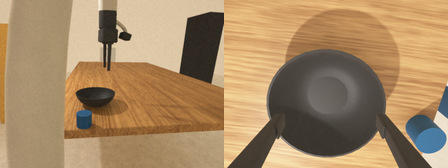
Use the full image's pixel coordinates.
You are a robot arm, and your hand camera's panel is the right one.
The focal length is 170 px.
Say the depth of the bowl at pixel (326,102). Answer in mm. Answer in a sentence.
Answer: Seen from the camera, the bowl at pixel (326,102) lies at a depth of 282 mm.
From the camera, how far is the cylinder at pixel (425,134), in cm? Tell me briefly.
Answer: The cylinder at pixel (425,134) sits 25.9 cm from the camera.
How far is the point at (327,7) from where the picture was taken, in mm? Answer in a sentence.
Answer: From the lens, the point at (327,7) is about 240 mm away.
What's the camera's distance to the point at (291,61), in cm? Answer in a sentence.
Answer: The camera is separated from the point at (291,61) by 21.2 cm.
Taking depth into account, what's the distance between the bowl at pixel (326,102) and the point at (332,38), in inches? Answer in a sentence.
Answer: A straight line from the bowl at pixel (326,102) to the point at (332,38) would be 4.0 in long.
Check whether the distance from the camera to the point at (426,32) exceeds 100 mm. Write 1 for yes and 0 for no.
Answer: 1
